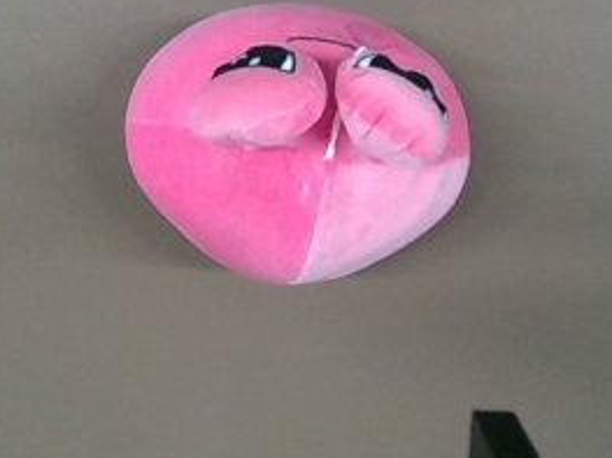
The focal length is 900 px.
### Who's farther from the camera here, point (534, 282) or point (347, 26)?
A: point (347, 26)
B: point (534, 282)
B

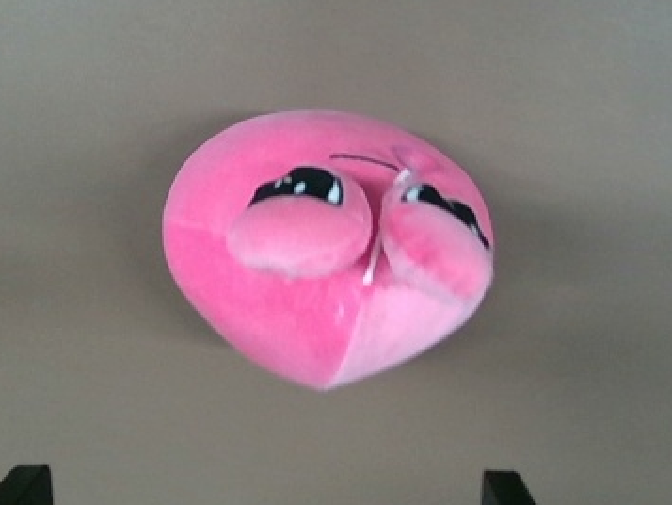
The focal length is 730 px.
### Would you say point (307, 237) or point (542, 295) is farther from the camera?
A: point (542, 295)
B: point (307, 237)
A

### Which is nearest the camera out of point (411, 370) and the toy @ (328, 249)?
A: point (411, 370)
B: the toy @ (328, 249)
B

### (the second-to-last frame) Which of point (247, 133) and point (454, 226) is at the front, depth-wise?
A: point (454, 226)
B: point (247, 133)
B

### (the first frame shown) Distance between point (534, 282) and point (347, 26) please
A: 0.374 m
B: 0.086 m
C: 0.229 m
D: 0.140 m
C

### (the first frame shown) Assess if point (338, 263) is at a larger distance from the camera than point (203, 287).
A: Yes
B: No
B

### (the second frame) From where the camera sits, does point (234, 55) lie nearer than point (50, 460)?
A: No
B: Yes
B

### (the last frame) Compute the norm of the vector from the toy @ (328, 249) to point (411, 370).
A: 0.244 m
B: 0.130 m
A

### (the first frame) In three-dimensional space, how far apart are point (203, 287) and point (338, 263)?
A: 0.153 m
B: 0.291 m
A

